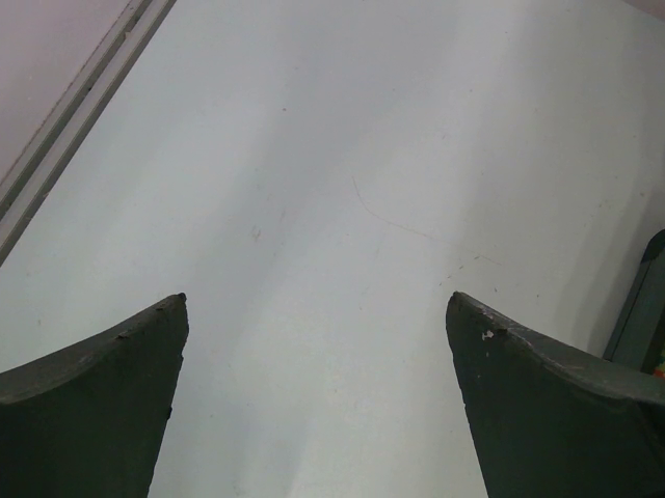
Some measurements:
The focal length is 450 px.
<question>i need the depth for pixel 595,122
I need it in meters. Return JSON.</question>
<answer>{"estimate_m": 0.495}</answer>
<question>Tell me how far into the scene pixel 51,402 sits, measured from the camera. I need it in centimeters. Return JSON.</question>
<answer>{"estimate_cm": 7.3}</answer>
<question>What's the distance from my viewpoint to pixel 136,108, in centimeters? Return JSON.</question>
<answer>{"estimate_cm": 39.9}</answer>
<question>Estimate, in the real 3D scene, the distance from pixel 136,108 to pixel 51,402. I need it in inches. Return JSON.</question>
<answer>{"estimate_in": 15.1}</answer>
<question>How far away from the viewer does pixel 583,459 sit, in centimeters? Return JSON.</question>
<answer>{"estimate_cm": 7.4}</answer>
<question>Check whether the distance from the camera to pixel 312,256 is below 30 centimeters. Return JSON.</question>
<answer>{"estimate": false}</answer>
